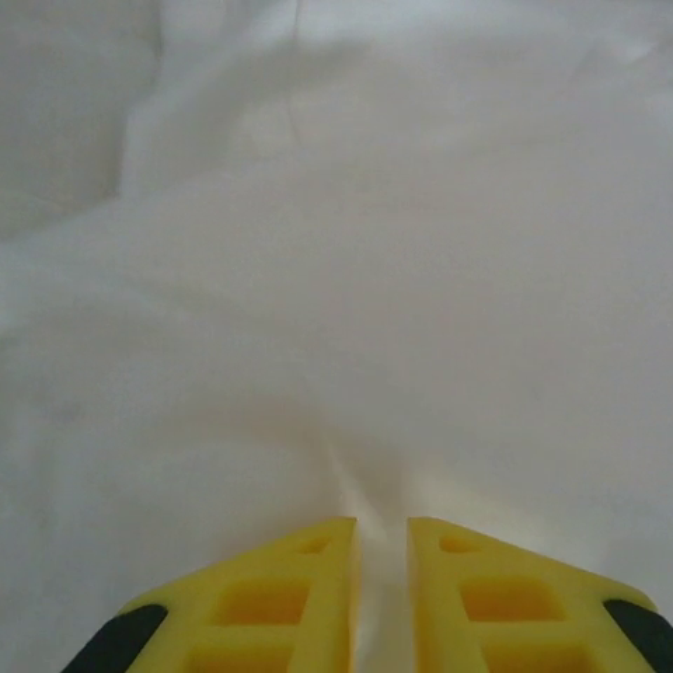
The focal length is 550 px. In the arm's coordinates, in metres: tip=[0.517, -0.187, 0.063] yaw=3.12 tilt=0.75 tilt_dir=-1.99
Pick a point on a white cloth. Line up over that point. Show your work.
White cloth: pixel (481, 265)
Going straight down, the gripper lands at: (334, 527)
Error right in the image ≈ 0.037 m
Error up in the image ≈ 0.063 m
Image right, in the arm's axes = (cos(yaw), sin(yaw)) = (cos(3.12), sin(3.12)) = (-1.000, 0.022)
Image up, in the arm's axes = (-sin(yaw), cos(yaw)) = (-0.022, -1.000)
Move = error right × image right + error up × image up = 0.037 × (-1.000, 0.022) + 0.063 × (-0.022, -1.000) = (-0.038, -0.062) m
Target = tip + move = (0.517, -0.187) + (-0.038, -0.062) = (0.479, -0.249) m
Length of the move = √((-0.038)² + (-0.062)²) = 0.073 m
Lined up before moving (within 0.02 m)? 0.073 ≥ 0.02, so no
